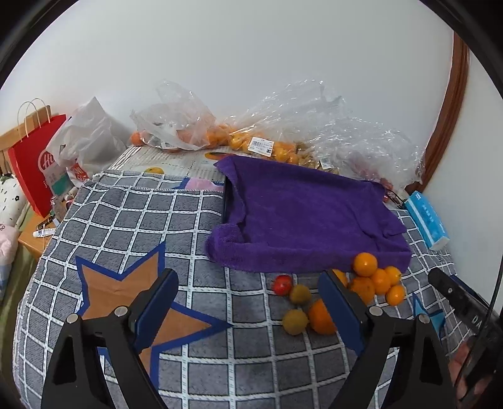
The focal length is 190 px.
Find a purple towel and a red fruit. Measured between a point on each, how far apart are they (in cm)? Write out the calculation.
Purple towel: at (302, 214), depth ≈ 31.1 cm
Red fruit: at (282, 285), depth ≈ 20.0 cm
Gap across the image ≈ 9.5 cm
Depth gap = 31.1 − 20.0 = 11.1 cm
Straight-line distance = √(gap across the image² + depth gap²) = √(9.5² + 11.1²) = 14.6 cm
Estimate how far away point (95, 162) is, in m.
0.380
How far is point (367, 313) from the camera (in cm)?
6.5
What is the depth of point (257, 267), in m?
0.216
